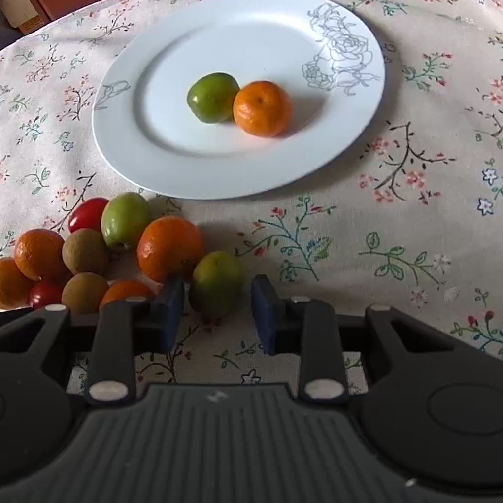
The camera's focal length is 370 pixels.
Does the white plate located at (147,142) have to move left or right to be centred horizontally in the picture? Answer in JSON.
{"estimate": "right"}

is the green fruit located at (214,97) down or up from the yellow-green fruit located at (217,282) in the frame
Answer in JSON.
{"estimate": "up"}

How should the green fruit located at (214,97) be displaced, using the camera's left/right, up/down and forward/back directions, so that it sits where the white plate located at (147,142) is? (in metres) Positive means right and down and forward. Answer in JSON.
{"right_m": -0.042, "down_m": 0.023, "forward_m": 0.021}

Would the gripper, opening to 0.012 m, be wide enough for the yellow-green fruit located at (217,282)? Answer in JSON.
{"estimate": false}

